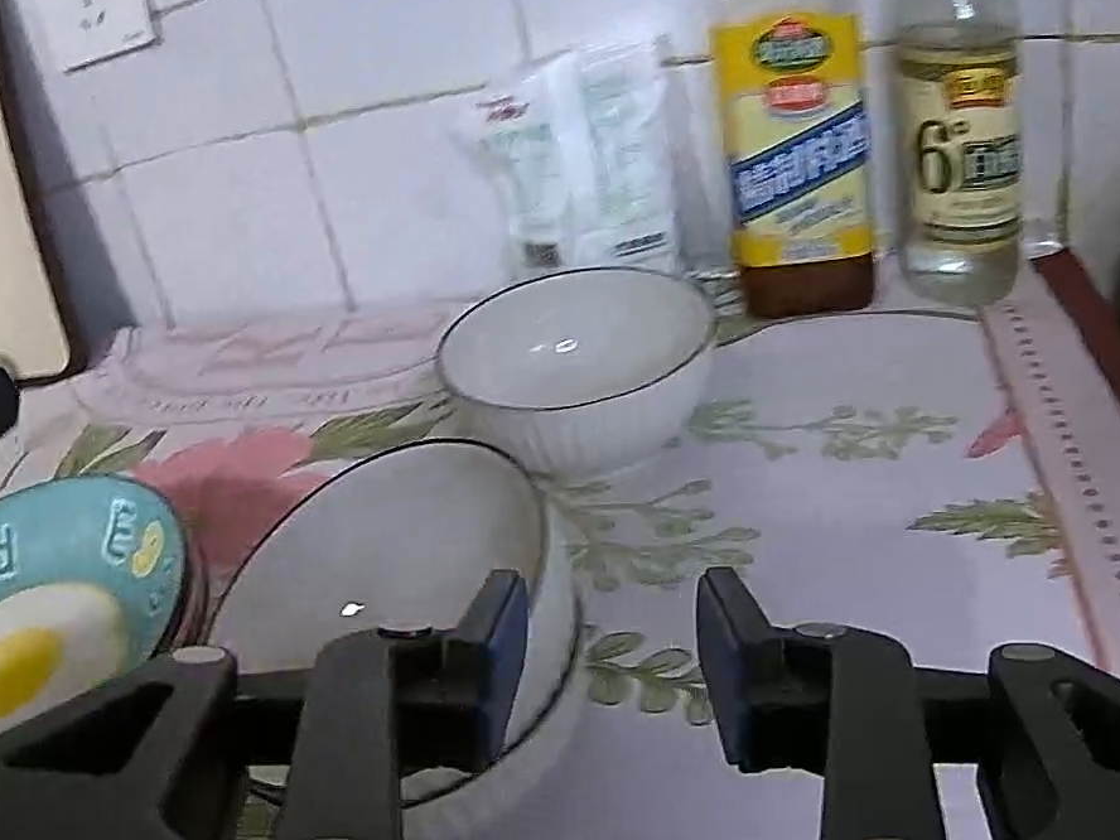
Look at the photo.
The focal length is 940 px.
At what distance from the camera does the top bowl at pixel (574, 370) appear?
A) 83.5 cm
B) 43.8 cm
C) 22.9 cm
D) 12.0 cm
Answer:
B
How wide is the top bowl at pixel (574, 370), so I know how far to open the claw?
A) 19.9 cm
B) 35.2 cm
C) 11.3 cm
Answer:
C
